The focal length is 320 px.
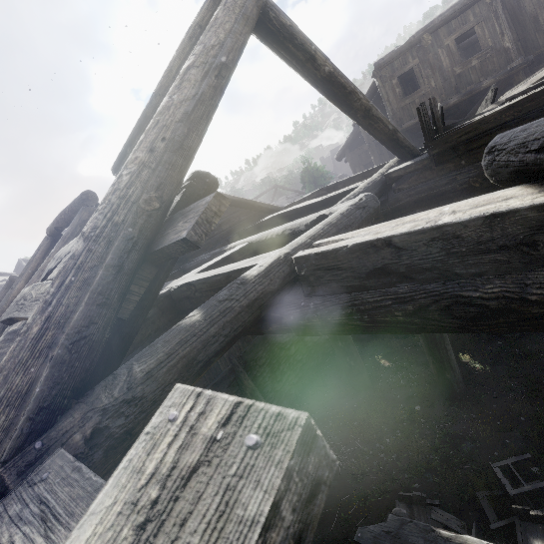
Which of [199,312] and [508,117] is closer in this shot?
[199,312]

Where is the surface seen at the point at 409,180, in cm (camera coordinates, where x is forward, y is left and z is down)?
(580, -253, -169)

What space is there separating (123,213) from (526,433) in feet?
25.8

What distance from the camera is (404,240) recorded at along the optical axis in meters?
2.27

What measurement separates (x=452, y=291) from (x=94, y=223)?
8.00ft

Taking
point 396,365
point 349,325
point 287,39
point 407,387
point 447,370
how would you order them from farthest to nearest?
point 396,365 > point 407,387 > point 447,370 > point 287,39 > point 349,325

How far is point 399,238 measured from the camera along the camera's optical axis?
228 centimetres

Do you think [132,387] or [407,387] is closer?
[132,387]

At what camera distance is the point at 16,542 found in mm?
1030

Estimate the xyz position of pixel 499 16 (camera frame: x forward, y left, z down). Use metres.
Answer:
(11.35, -8.27, -9.28)

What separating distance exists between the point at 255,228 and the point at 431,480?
672cm

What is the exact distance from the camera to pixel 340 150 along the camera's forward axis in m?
21.3

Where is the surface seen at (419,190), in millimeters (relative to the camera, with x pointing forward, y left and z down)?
(5733, -2689, -1490)

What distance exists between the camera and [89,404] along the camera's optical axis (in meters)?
1.75

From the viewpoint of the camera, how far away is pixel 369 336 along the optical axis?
11.6 metres

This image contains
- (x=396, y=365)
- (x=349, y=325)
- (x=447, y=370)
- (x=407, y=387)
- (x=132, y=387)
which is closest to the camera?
(x=132, y=387)

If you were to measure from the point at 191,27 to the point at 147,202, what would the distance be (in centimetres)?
366

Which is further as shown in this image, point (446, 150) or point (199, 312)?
point (446, 150)

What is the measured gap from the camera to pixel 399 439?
7.03 meters

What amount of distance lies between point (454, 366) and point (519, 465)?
83.4 inches

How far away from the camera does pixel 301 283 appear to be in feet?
9.77

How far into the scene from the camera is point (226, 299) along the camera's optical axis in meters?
2.55

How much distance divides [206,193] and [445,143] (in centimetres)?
426
